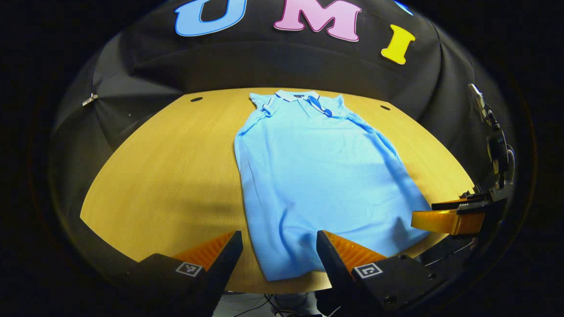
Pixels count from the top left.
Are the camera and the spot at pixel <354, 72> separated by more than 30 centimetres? yes
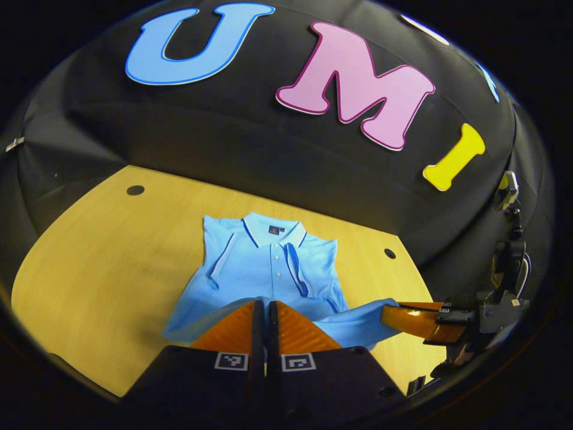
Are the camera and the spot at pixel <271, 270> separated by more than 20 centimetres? yes
